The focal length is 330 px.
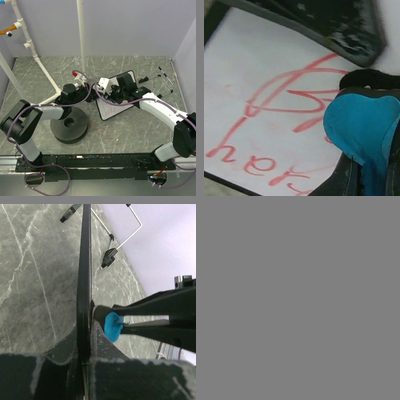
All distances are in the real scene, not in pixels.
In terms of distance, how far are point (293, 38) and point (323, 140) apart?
61 mm

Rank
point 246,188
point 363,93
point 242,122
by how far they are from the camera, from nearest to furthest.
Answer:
1. point 363,93
2. point 242,122
3. point 246,188

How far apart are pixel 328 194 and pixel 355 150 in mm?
30

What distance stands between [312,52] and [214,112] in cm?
6.4

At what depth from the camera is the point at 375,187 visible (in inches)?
3.86

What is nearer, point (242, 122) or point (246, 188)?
point (242, 122)

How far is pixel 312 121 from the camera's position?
162mm

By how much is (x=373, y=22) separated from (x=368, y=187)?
53mm

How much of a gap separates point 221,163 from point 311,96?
0.080 meters

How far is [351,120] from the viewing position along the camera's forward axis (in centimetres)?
12.1

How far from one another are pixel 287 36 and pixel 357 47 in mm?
30

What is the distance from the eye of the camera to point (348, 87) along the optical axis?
0.424 feet

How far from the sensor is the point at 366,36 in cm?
11.0

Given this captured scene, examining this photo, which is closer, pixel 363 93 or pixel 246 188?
pixel 363 93

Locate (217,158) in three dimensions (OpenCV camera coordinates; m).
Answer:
(-0.045, 0.034, 0.200)

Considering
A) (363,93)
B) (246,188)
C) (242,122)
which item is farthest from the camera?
(246,188)

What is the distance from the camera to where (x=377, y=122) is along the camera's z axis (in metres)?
0.117

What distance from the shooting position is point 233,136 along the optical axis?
0.182 m

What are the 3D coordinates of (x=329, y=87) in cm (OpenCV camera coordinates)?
(1.2, -0.5, 14.3)

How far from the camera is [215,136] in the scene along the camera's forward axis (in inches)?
7.29

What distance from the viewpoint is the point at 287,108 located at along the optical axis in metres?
0.159

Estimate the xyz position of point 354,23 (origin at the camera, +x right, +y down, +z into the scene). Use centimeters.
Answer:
(1.7, -2.4, 10.8)
